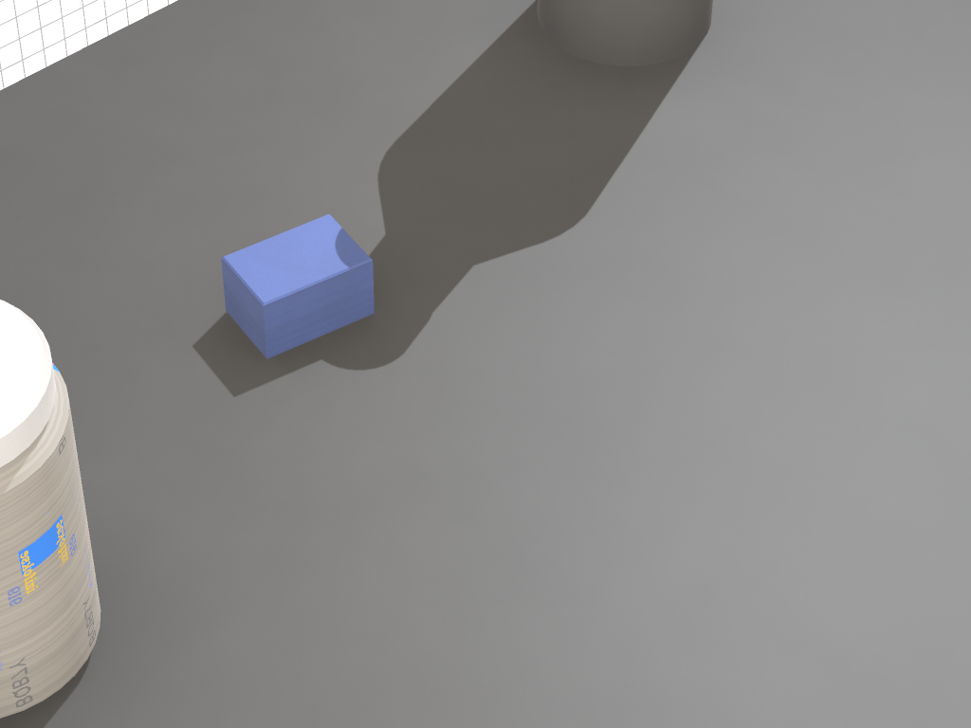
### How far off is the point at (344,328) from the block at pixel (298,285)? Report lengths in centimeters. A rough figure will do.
3 cm

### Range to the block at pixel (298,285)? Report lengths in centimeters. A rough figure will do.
91 cm

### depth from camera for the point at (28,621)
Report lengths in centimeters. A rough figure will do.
77 cm

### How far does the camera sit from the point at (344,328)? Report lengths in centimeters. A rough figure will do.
93 cm

